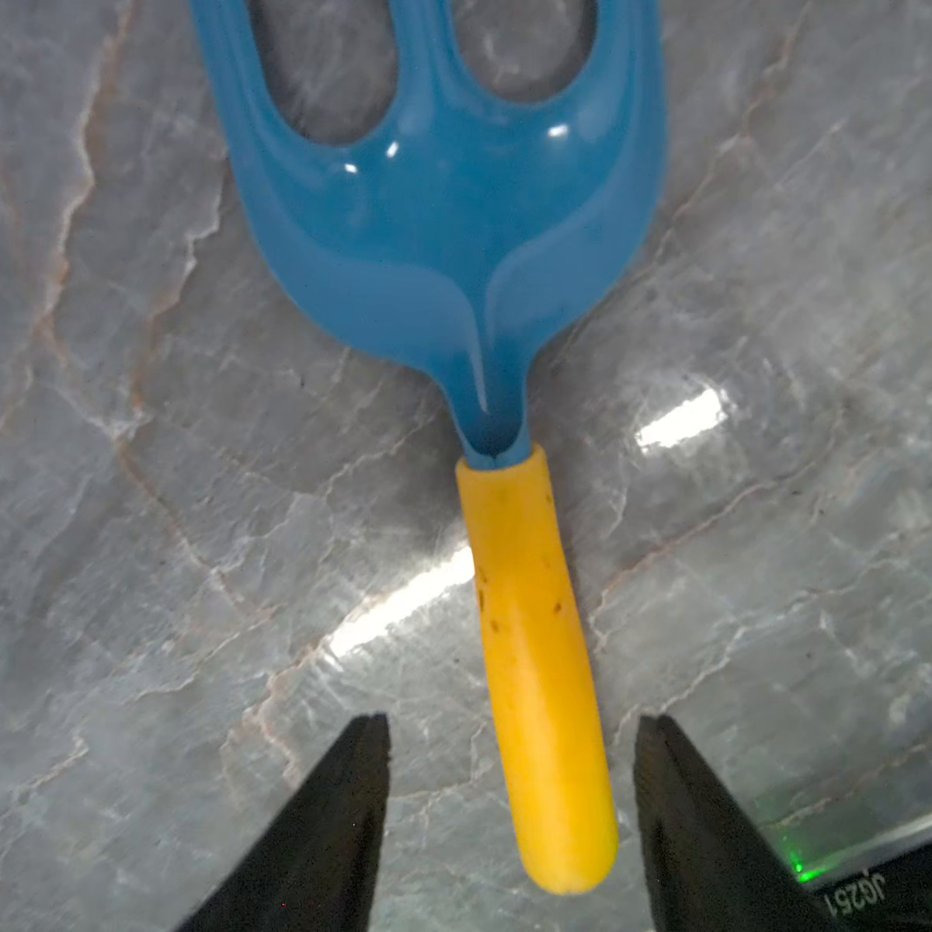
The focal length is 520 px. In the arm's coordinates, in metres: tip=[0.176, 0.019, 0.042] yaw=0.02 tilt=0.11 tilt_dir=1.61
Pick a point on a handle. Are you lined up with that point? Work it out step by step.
Handle: pixel (547, 720)
Spot straight below the gripper: (510, 698)
Gap right in the picture ≈ 0.007 m
Gap up in the picture ≈ -0.005 m
Picture right, in the arm's axes = (cos(yaw), sin(yaw)) = (cos(0.02), sin(0.02)) = (1.000, 0.020)
Picture up, in the arm's axes = (-sin(yaw), cos(yaw)) = (-0.020, 1.000)
Move = gap right * picture right + gap up * picture up = 0.007 * (1.000, 0.020) + (-0.005) * (-0.020, 1.000) = (0.007, -0.005) m
Goal = tip + move = (0.176, 0.019) + (0.007, -0.005) = (0.183, 0.014) m
Length of the move = sqrt(0.007^2 + (-0.005)^2) = 0.009 m
Lined up (within 0.02 m)? 0.009 < 0.02, so yes
